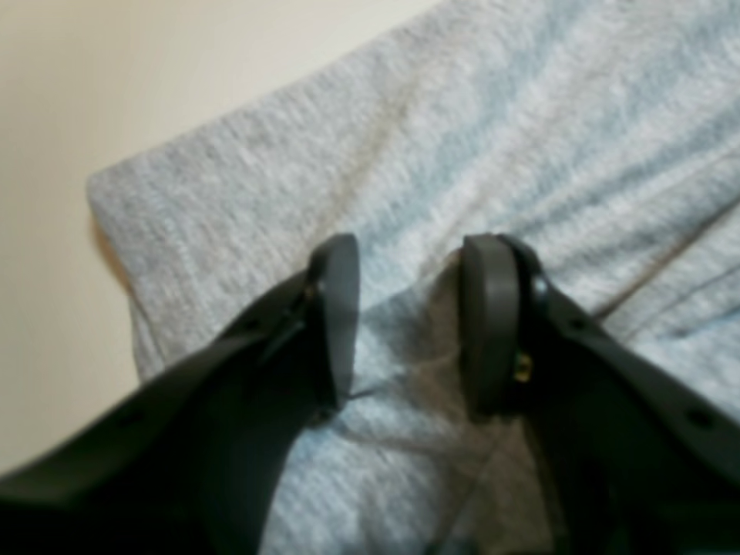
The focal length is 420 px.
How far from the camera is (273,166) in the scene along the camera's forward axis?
14.7 centimetres

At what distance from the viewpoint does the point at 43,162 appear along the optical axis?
0.191 meters

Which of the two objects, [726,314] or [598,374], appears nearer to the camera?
[598,374]

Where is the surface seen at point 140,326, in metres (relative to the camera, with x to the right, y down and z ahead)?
(-0.076, 0.017, 0.150)

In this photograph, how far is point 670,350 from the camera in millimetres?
95

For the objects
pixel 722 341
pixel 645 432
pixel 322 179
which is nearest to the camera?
pixel 645 432

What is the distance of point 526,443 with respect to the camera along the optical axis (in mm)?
92

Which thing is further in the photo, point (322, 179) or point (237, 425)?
point (322, 179)

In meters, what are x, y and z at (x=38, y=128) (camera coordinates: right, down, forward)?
(-0.142, -0.064, 0.198)

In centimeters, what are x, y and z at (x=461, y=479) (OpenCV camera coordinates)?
(2.2, 4.9, 9.9)

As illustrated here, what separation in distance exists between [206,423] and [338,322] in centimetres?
3.9

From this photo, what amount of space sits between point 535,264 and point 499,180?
4.0cm

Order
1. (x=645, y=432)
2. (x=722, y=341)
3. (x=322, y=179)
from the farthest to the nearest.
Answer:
(x=322, y=179), (x=722, y=341), (x=645, y=432)

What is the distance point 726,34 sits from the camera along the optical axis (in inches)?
4.29

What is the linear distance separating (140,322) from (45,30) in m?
0.166

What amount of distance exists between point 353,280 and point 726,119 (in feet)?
0.361

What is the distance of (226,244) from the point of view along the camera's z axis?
0.146 m

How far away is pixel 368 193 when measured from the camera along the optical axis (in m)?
0.128

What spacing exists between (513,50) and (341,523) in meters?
0.144

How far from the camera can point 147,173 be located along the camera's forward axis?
0.540 feet

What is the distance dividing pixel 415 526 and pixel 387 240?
7.6 centimetres

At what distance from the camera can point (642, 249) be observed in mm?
101

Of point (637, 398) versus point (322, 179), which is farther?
point (322, 179)
